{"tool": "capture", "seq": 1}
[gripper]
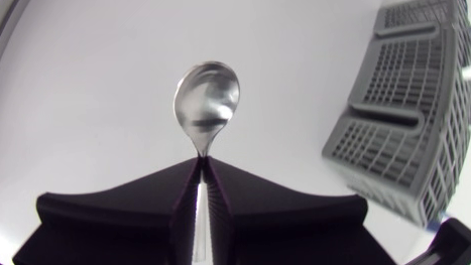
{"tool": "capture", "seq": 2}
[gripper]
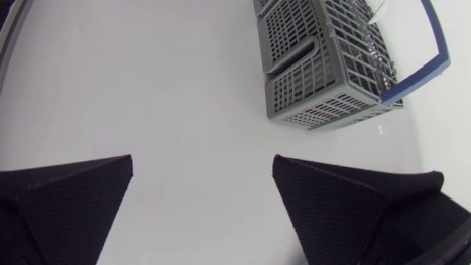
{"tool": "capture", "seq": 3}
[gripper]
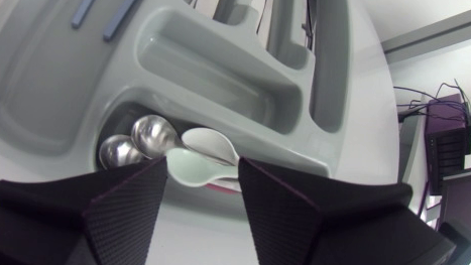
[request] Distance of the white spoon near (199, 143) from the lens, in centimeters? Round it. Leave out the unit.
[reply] 15
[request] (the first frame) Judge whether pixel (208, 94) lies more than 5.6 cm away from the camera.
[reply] Yes
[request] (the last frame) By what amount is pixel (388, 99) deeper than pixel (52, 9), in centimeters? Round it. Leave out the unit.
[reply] 31
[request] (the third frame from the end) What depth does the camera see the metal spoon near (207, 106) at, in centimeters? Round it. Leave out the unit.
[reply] 10
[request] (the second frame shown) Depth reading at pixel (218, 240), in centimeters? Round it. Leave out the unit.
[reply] 21
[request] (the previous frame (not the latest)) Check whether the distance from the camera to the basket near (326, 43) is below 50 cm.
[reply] Yes
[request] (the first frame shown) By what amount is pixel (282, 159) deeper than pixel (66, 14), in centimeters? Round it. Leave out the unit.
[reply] 9
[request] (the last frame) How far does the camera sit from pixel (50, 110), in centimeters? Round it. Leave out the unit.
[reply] 11
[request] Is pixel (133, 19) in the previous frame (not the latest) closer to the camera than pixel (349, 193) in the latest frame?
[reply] No
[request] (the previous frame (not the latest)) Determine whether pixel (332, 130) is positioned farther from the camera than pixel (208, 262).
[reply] Yes
